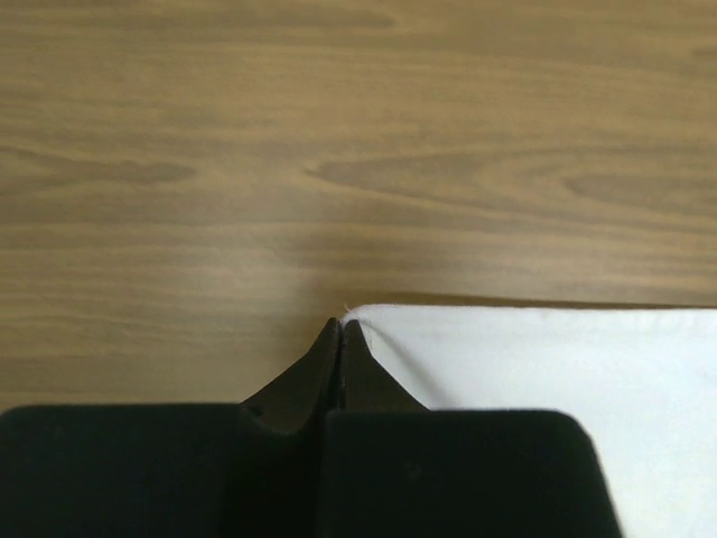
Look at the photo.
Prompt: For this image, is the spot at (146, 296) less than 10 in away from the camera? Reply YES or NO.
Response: YES

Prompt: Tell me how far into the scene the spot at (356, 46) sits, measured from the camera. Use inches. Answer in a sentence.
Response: From the viewpoint of this photo, the spot at (356, 46) is 8.0 in away.

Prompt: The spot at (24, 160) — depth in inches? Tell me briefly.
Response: The spot at (24, 160) sits 7.6 in from the camera.

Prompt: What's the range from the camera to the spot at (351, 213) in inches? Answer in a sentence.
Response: The picture puts the spot at (351, 213) at a depth of 8.0 in.

